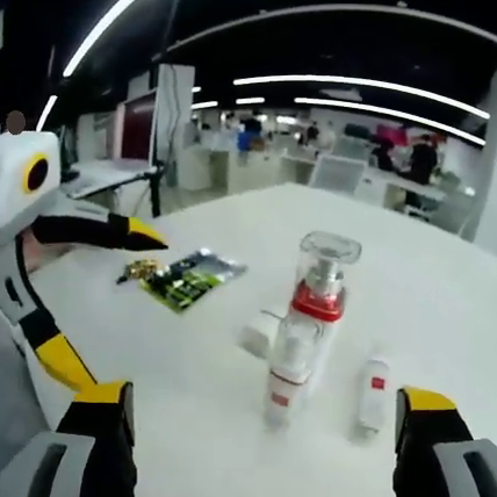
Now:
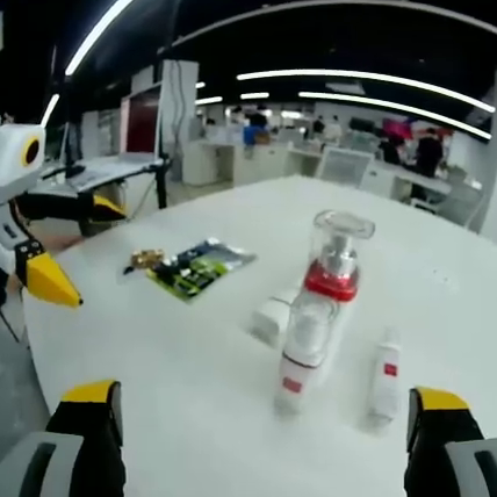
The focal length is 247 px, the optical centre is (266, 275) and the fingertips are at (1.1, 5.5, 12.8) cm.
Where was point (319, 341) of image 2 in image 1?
[305, 360]
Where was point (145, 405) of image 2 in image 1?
[141, 415]
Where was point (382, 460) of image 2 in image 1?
[370, 470]
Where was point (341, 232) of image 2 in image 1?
[327, 256]
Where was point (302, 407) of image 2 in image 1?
[290, 420]
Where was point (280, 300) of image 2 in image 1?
[270, 313]
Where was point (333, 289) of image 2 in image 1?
[320, 310]
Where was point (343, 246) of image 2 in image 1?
[328, 270]
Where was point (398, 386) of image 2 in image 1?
[385, 399]
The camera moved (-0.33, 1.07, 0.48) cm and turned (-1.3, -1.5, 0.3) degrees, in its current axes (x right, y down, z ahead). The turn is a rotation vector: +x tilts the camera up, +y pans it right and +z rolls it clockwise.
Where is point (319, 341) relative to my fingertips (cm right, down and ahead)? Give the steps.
Same point in image 1: (305, 360)
Lens distortion: too large to triangulate
Estimated depth ~ 14.9 cm
Right of the camera ~ 3.4 cm
Down from the camera ~ 4.2 cm
From the fingertips = (right, down, depth) - fingertips = (3.4, 4.2, 14.9) - (1.1, 5.5, 12.8) = (2.3, -1.3, 2.1) cm
Between the fingers? no
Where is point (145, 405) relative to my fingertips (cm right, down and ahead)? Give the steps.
Same point in image 1: (141, 415)
Lens distortion: too large to triangulate
Estimated depth ~ 19.1 cm
Right of the camera ~ -11.5 cm
Down from the camera ~ 12.4 cm
From the fingertips = (right, down, depth) - fingertips = (-11.5, 12.4, 19.1) - (1.1, 5.5, 12.8) = (-12.6, 6.9, 6.3) cm
Between the fingers? no
